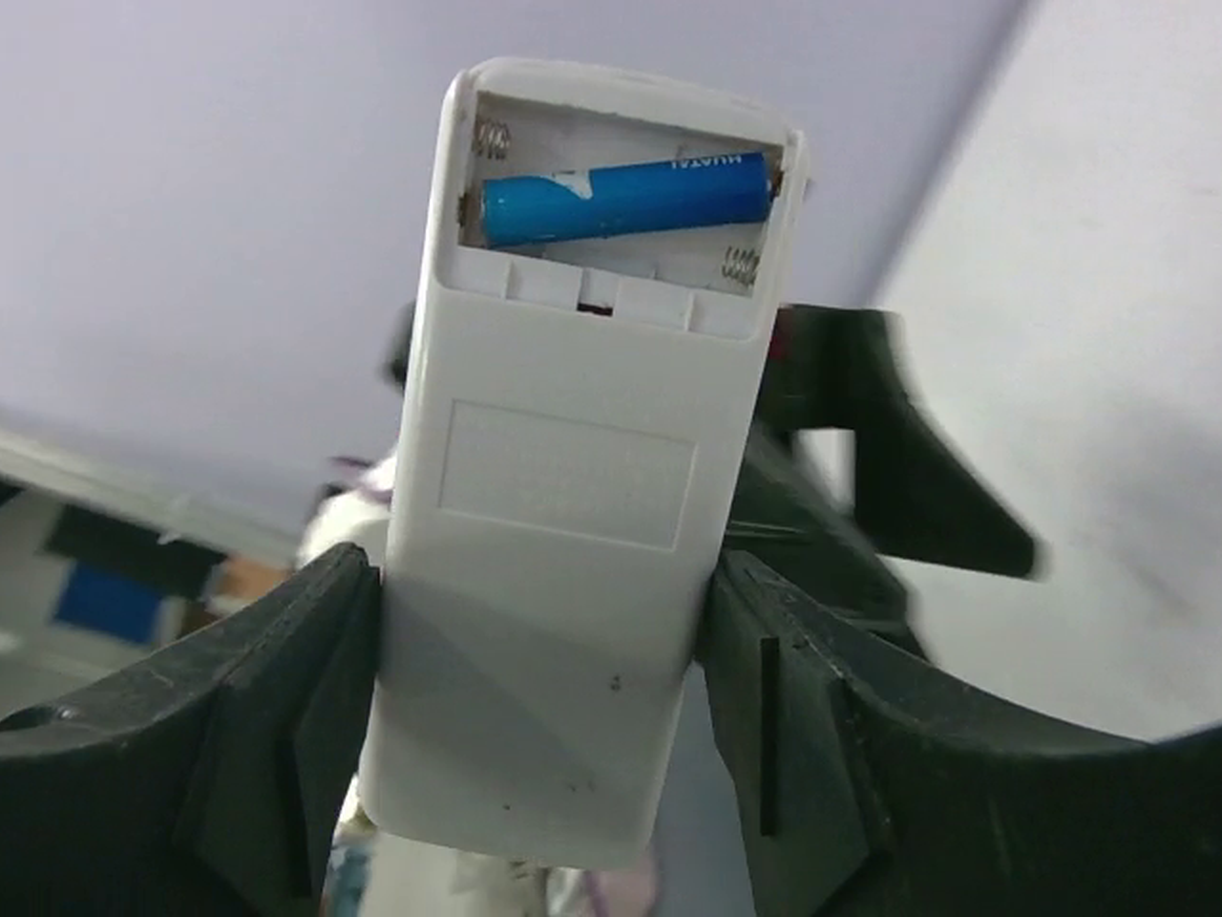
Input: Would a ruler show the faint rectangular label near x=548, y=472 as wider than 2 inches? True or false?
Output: False.
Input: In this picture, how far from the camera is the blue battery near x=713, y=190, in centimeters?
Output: 11.9 centimeters.
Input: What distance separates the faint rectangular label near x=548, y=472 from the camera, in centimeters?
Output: 12.8 centimeters.
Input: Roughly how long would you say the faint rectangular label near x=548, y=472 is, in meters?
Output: 0.037 meters.
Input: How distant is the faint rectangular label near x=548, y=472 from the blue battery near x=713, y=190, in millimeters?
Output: 48 millimeters.
